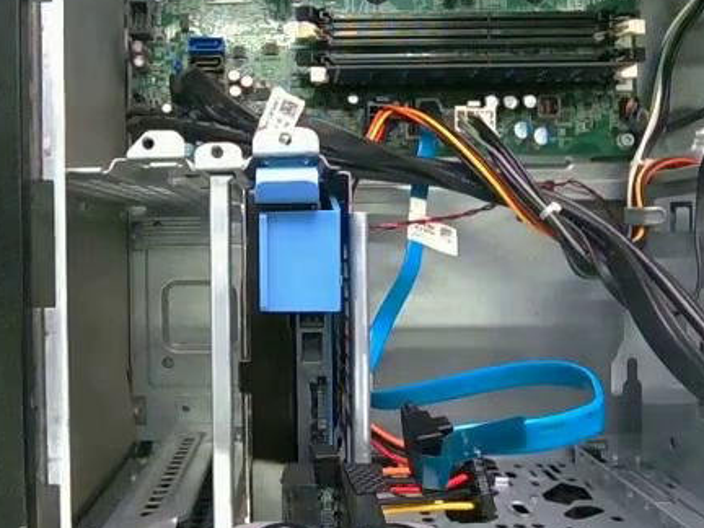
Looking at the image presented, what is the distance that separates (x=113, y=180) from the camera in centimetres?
18.8

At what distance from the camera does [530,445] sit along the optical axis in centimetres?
18.1

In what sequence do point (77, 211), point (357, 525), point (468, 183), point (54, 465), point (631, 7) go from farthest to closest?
point (631, 7) > point (468, 183) > point (77, 211) > point (54, 465) > point (357, 525)

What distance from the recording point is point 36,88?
150 millimetres

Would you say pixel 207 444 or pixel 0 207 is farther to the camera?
pixel 207 444

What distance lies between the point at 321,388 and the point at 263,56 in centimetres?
18.7

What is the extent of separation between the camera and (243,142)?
247mm

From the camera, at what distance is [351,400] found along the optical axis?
0.182m

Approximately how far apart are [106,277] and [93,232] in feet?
0.090

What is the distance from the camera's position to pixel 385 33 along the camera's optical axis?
30.0 centimetres

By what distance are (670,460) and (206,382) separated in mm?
219

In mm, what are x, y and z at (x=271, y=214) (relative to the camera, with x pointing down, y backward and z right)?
(-13, -166, -21)

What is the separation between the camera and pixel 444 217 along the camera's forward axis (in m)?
0.267

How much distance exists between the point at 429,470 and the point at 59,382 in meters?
0.098

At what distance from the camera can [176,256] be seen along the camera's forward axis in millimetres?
317

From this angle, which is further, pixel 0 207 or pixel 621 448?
pixel 621 448

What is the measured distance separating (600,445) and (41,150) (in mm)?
298

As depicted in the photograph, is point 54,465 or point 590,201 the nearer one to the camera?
point 54,465

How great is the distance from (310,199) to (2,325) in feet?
0.265

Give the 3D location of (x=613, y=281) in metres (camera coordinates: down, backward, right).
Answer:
(0.006, -0.252, 0.097)

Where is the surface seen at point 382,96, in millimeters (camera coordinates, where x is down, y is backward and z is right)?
(-79, -304, 14)

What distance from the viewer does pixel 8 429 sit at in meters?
0.148

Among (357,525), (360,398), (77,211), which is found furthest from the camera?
(77,211)
